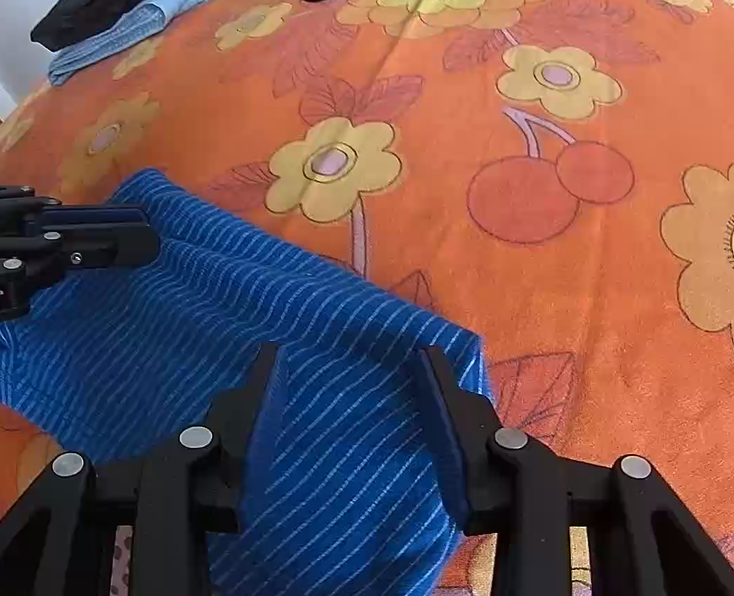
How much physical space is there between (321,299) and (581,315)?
9.1 cm

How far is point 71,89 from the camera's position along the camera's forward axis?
14.24 inches

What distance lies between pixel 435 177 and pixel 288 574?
0.527 feet

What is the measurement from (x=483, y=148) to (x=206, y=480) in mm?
172

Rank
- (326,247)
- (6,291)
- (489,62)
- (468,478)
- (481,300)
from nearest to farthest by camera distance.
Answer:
(468,478), (6,291), (481,300), (326,247), (489,62)

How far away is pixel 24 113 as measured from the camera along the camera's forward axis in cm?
40.2

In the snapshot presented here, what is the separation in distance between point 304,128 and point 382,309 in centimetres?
12.9

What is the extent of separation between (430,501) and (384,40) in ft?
0.84

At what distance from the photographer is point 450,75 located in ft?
0.69

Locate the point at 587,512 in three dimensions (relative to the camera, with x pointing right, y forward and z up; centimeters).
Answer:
(4.3, 6.9, -4.3)

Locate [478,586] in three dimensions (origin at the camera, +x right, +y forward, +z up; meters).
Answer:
(0.035, 0.110, -0.091)

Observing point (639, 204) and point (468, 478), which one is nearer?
point (468, 478)

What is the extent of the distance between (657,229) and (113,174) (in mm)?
309

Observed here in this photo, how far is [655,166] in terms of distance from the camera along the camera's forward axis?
0.521 ft

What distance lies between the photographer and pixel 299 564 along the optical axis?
4.08 inches

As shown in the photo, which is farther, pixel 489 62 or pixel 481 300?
pixel 489 62

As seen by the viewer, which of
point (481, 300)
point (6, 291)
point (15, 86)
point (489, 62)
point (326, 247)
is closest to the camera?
point (6, 291)

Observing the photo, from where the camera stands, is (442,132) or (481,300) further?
(442,132)

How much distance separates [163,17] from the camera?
32.9cm

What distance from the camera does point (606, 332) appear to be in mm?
136

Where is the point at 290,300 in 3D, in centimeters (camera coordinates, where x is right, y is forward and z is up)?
(-2.5, 14.2, -0.1)

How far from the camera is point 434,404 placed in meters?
0.10

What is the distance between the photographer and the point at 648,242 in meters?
0.14
